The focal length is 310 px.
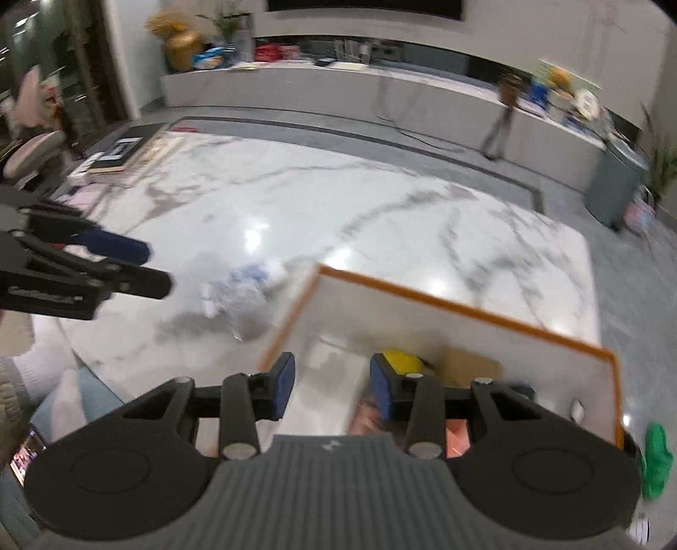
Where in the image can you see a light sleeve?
(38,368)

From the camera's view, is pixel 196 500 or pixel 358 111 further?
pixel 358 111

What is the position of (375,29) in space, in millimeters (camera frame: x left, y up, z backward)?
(-243, 1498, -1407)

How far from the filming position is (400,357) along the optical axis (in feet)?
1.032

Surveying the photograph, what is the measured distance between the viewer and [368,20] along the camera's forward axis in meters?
1.374

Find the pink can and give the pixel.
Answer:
(457, 436)

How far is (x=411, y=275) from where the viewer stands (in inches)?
16.26

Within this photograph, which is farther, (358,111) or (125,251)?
(358,111)

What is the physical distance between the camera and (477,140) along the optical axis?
1.456 meters

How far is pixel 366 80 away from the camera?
1.476 m

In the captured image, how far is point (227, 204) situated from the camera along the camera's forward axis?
0.519 m

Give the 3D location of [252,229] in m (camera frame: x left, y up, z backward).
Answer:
(0.127, 0.085, -0.477)

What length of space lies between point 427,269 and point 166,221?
1.452 feet

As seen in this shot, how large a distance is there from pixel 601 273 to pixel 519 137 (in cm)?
82.0

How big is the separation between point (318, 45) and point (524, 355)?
212.8 centimetres

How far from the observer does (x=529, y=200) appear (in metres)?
1.242

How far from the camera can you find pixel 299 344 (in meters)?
0.280

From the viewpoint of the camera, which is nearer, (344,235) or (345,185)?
(344,235)

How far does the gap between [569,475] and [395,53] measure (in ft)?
6.739
